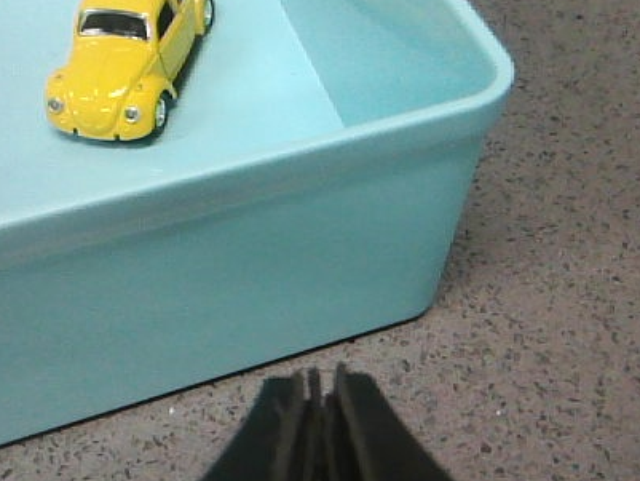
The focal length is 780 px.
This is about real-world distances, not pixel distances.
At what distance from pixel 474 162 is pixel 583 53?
18.0cm

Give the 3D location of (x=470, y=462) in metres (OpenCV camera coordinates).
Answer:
(0.045, 0.066, 0.235)

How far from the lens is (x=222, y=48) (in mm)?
356

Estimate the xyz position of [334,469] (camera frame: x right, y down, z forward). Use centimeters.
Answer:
(0.2, 3.2, 11.0)

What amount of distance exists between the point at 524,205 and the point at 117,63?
0.549 feet

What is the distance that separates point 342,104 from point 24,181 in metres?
0.130

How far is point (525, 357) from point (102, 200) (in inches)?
5.99

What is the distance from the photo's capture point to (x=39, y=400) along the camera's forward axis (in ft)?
0.737

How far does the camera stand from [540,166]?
0.310 m

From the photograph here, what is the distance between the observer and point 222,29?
36.6cm

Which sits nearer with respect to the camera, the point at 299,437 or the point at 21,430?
the point at 299,437

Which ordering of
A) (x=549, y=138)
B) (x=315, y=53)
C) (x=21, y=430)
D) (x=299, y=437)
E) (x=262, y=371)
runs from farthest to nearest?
(x=315, y=53), (x=549, y=138), (x=262, y=371), (x=21, y=430), (x=299, y=437)

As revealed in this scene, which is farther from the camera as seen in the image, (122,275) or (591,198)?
(591,198)

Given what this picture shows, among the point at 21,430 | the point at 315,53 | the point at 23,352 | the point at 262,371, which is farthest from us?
the point at 315,53

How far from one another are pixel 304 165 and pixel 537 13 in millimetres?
239

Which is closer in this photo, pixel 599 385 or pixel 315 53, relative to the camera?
pixel 599 385

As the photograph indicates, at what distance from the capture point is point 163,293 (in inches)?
7.95

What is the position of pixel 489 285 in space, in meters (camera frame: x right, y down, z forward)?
(0.059, 0.016, 0.275)

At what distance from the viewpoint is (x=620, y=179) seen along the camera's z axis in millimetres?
304

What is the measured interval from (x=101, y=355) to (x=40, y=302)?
0.034 m

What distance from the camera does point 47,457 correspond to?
0.239m

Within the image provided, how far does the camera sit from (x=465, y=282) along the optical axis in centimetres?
27.6

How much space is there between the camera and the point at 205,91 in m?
0.338
